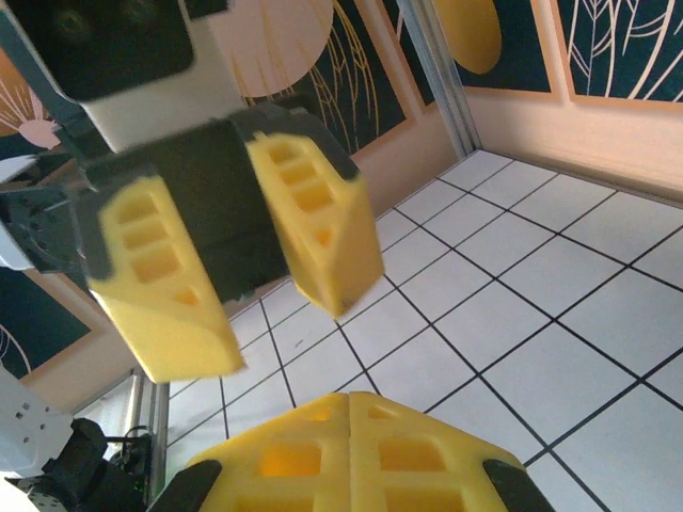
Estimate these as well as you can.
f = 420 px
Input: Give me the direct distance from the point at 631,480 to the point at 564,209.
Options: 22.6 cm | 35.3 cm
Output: 35.3 cm
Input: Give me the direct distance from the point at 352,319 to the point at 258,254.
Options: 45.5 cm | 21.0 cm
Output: 45.5 cm
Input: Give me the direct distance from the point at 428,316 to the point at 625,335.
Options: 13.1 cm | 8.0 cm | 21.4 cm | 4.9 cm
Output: 21.4 cm
